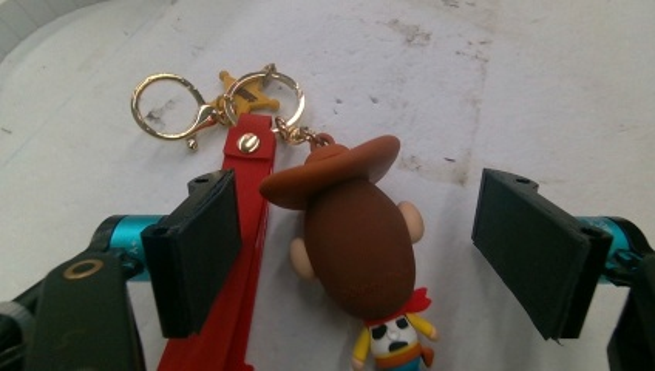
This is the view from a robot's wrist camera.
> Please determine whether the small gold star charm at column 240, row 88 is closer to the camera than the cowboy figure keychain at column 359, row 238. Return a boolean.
false
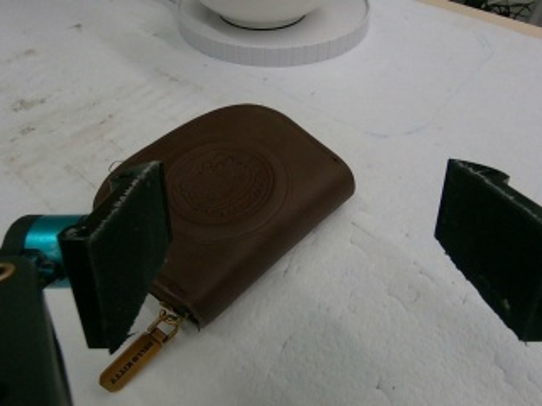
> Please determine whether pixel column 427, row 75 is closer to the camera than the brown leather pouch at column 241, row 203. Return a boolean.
false
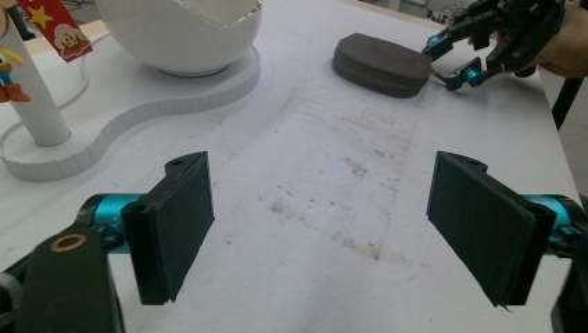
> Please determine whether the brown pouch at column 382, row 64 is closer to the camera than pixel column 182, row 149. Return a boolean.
false
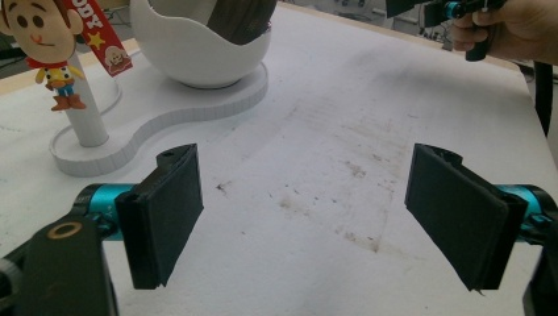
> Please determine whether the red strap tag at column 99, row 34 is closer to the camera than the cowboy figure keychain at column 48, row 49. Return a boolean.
false
